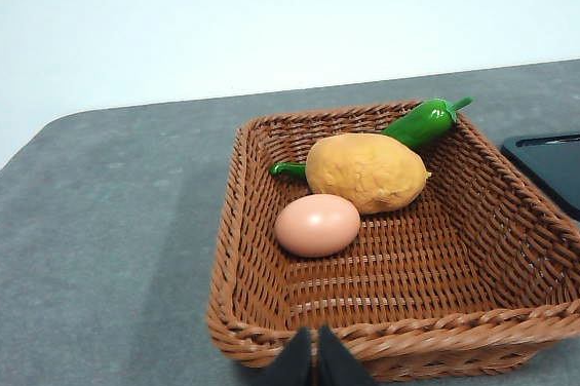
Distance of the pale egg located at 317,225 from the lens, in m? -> Approximately 0.309 meters
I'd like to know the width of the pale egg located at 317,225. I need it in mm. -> Approximately 58 millimeters
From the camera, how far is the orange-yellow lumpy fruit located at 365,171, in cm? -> Approximately 33.6 centimeters
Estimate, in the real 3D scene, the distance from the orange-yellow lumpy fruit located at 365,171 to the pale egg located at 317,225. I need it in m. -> Approximately 0.059 meters
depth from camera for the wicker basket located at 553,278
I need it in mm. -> Approximately 249 millimeters
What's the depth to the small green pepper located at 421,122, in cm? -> Approximately 38.6 centimeters
